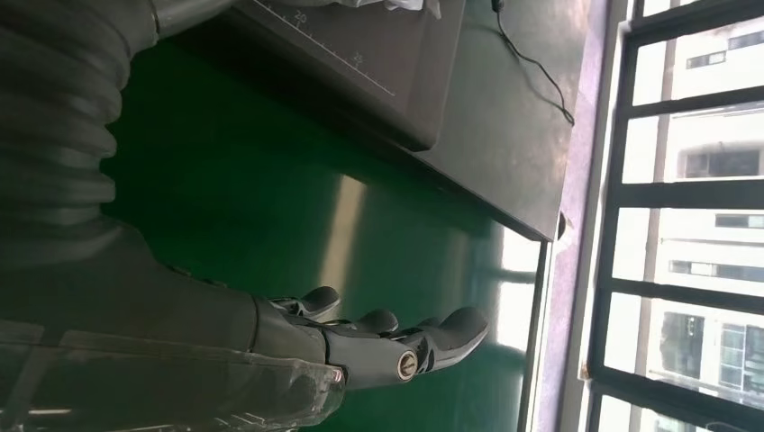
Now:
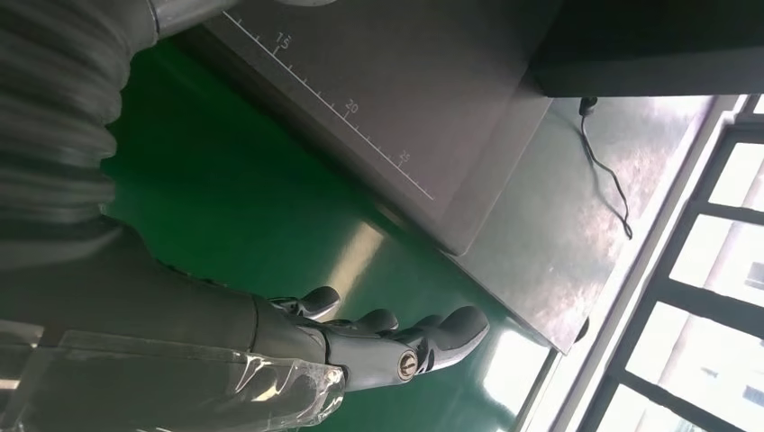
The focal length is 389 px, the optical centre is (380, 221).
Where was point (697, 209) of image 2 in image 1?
[626, 115]
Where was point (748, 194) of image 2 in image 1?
[663, 88]
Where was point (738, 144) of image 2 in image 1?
[640, 48]
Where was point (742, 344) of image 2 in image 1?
[700, 219]
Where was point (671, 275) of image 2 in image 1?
[623, 181]
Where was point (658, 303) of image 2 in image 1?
[620, 209]
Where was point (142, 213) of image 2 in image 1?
[140, 177]
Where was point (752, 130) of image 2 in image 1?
[648, 32]
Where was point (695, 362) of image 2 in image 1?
[668, 249]
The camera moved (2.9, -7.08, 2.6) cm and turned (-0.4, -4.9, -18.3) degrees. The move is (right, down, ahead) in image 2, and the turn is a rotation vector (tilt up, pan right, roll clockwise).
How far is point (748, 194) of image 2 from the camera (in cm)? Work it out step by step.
Same point in image 1: (663, 88)
Lens distortion: small
With the camera's turn undone = (663, 88) rotated by (0.4, 4.9, 18.3) degrees = (749, 183)
Parallax in y = 183 - 194 = -11 px
Pixels from centre = 183 - 221 = -38 px
Depth = (focal length * move down - pixels from centre * move ahead) / parallax = (389 * (-7.08) - (-38) * 2.6) / (-11) = (-2754.12 - (-98.8)) / (-11) = -2655.32 / (-11) = 241.4 cm
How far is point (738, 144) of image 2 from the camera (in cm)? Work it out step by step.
Same point in image 1: (640, 48)
Lens distortion: small
With the camera's turn undone = (640, 48) rotated by (0.4, 4.9, 18.3) degrees = (738, 135)
Parallax in y = 135 - 144 = -9 px, too small to triangulate
Estimated depth ~ 261.2 cm
